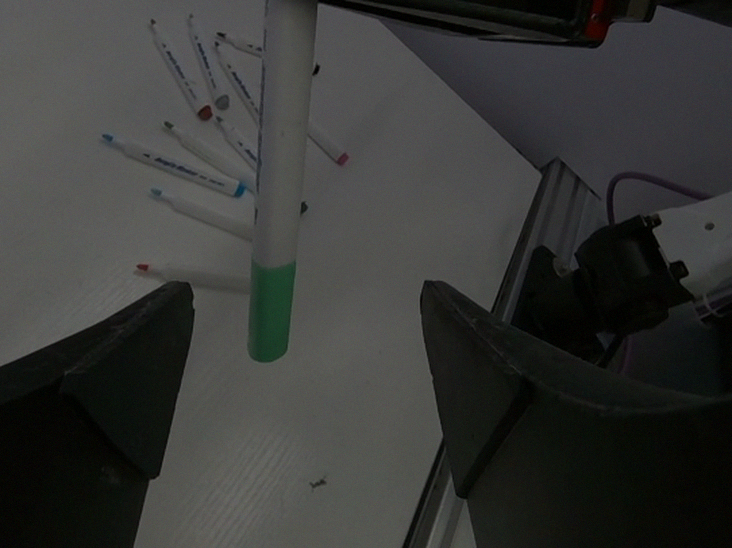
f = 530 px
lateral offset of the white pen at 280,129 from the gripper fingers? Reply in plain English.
Should be 0.6 cm to the left.
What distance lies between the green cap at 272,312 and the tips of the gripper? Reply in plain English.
Around 1.1 cm, I'd say.
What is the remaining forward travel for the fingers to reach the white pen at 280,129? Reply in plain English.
2.1 cm from the fingertips.
